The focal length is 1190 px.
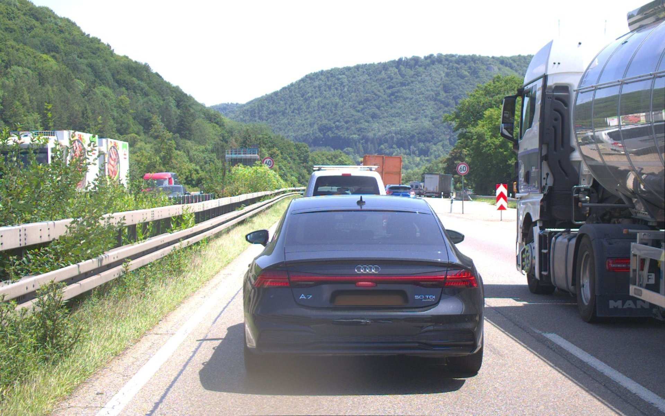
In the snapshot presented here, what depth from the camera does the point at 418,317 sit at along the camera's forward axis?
829 centimetres

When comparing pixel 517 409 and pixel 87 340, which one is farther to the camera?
pixel 87 340

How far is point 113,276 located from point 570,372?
5390mm

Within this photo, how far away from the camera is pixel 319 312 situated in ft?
27.3

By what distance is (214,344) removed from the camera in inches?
434

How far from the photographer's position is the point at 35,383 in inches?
320

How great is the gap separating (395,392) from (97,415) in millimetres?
2143

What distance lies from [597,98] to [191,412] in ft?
25.2

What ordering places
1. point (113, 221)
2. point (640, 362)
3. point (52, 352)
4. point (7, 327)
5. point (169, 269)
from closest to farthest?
1. point (7, 327)
2. point (52, 352)
3. point (640, 362)
4. point (113, 221)
5. point (169, 269)

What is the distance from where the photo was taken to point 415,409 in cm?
786

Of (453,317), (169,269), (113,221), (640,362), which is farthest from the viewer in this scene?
(169,269)

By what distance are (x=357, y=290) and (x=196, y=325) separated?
15.0ft

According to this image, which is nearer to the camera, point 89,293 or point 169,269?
point 89,293

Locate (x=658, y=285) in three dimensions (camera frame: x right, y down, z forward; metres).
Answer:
(3.08, 0.76, 11.14)

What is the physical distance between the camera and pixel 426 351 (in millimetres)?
8274

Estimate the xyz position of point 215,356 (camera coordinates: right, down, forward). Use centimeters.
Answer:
(-99, 131, 1027)

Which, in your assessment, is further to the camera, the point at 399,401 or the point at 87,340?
the point at 87,340

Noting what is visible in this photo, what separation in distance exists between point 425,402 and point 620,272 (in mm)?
4636

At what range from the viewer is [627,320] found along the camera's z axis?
12156mm

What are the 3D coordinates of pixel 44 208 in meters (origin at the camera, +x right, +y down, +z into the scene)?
(-2.63, 0.05, 10.89)

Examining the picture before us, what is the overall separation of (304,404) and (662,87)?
4914 millimetres

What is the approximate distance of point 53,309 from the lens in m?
9.27

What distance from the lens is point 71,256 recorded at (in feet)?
37.5
